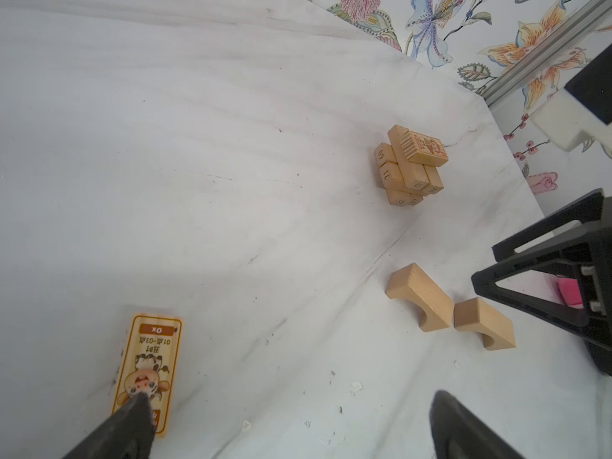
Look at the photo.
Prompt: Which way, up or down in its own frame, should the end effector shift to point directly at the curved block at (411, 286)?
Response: The gripper should go down.

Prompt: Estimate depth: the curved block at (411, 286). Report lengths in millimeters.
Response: 265 mm from the camera.

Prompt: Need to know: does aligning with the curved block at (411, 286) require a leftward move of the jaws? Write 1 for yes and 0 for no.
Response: 0

